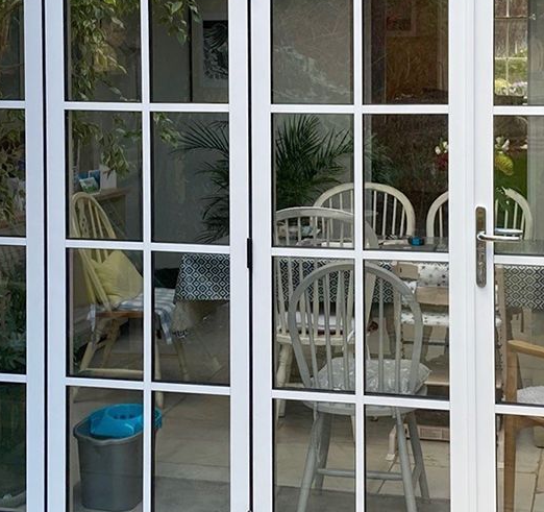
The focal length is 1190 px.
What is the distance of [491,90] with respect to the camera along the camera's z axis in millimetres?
3859

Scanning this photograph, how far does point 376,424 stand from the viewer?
13.5 ft

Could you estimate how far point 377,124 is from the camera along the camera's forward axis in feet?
13.1

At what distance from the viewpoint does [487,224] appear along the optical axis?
393 cm

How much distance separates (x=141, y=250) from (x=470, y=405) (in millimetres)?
1256

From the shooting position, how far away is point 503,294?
3957 millimetres

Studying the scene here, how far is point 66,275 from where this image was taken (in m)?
4.34

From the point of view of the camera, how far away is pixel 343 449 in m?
4.16

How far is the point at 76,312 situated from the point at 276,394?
794mm

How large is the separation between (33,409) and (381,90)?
1706 mm

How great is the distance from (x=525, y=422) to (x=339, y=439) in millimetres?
636

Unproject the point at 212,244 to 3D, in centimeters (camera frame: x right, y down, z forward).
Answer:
(-21, -4, 421)

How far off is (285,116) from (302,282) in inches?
22.6

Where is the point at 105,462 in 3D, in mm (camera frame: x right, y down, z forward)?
(-596, 736, 4399)

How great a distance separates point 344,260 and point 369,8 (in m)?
0.85

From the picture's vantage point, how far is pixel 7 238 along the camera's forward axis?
14.4ft

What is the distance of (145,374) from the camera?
4290 millimetres

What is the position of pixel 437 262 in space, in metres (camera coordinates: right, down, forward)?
(0.55, 0.02, 4.00)
